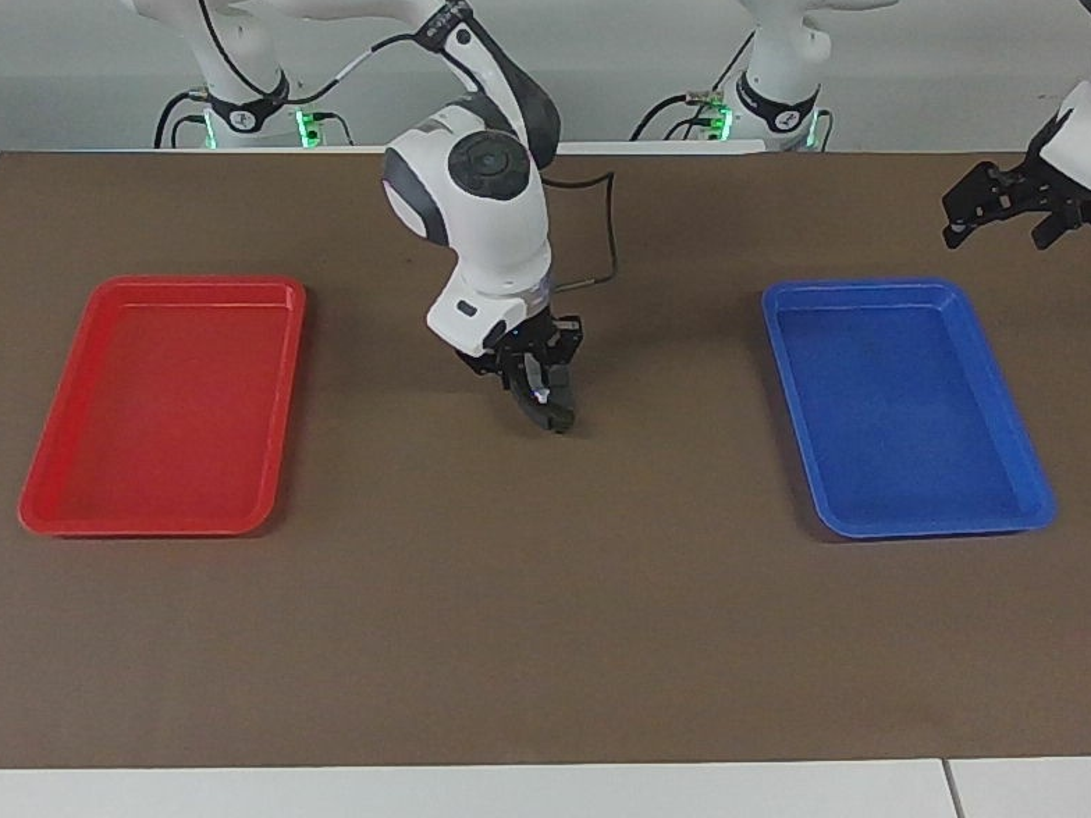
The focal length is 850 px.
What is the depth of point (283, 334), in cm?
104.8
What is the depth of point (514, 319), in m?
0.802
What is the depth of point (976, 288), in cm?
111.5
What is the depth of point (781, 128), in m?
1.328
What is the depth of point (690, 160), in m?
1.246
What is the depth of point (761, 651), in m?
0.847
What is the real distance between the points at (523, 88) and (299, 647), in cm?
58.4
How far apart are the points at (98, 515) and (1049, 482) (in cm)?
102.8
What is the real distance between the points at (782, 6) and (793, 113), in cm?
19.4
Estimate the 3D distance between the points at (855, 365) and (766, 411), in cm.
13.5
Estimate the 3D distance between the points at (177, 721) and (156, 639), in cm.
8.3
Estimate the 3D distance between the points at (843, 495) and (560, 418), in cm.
32.3
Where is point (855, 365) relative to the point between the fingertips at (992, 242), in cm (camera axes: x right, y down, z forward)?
-4.5, 13.0, 22.1
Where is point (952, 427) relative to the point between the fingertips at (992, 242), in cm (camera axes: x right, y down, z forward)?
4.9, 20.0, 17.2
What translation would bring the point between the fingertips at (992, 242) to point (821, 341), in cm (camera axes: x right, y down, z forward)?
-7.9, 10.2, 24.0
